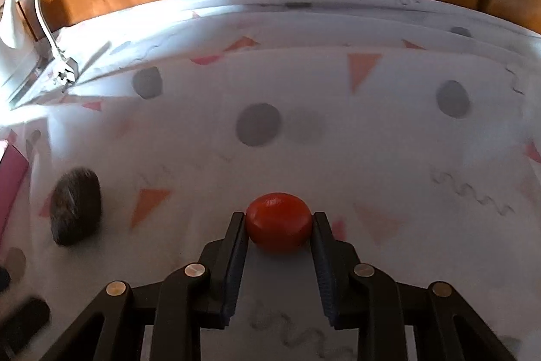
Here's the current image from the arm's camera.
Width-wise, the small red tomato at (278, 218) comes in at 2.8 cm.
The camera is separated from the small red tomato at (278, 218) by 10.7 cm.
